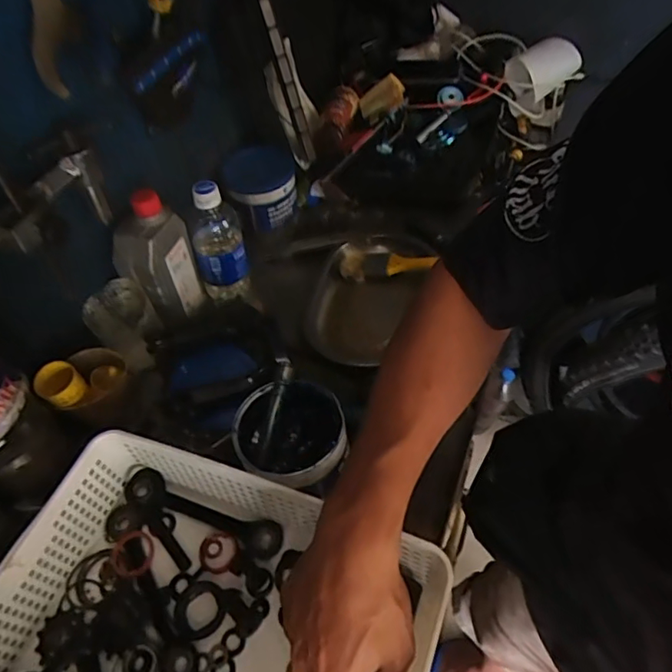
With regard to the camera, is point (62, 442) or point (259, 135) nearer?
point (62, 442)

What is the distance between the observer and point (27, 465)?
1.481 feet

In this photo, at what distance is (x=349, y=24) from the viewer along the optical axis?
3.138 ft

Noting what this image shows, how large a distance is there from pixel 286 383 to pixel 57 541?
23.6cm

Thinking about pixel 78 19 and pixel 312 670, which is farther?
pixel 78 19

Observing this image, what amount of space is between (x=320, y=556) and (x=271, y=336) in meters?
0.326

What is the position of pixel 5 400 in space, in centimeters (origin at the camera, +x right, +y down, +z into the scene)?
(-24.6, 4.8, 39.9)

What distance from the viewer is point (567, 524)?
1.475ft

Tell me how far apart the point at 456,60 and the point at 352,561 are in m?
0.868

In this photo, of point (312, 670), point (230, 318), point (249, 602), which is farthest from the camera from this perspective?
point (230, 318)

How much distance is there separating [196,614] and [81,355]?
0.276 m

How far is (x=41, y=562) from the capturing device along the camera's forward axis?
0.451 meters

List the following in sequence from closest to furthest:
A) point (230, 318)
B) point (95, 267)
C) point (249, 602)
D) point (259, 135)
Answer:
point (249, 602) → point (95, 267) → point (230, 318) → point (259, 135)

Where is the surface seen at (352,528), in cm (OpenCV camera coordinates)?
(1.1, 12.3, 34.9)

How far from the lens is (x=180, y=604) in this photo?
1.496 ft

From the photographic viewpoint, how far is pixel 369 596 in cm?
33.7

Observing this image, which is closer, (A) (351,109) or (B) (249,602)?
(B) (249,602)

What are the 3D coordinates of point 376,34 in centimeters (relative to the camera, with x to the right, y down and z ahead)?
(7.3, -54.8, 97.6)

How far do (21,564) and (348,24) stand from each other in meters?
0.942

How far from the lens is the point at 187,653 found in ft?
1.438

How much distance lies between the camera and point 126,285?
2.021 feet

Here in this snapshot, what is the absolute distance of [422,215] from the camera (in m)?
0.792

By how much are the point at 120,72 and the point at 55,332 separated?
28.3cm
